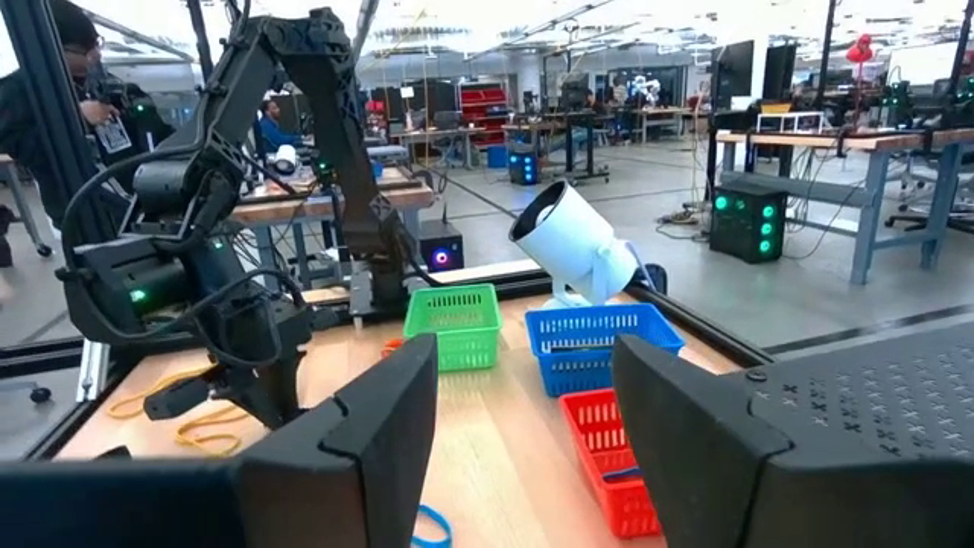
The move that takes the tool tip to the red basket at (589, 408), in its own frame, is 3.1 inches to the right, 7.9 inches down and 10.0 inches forward.
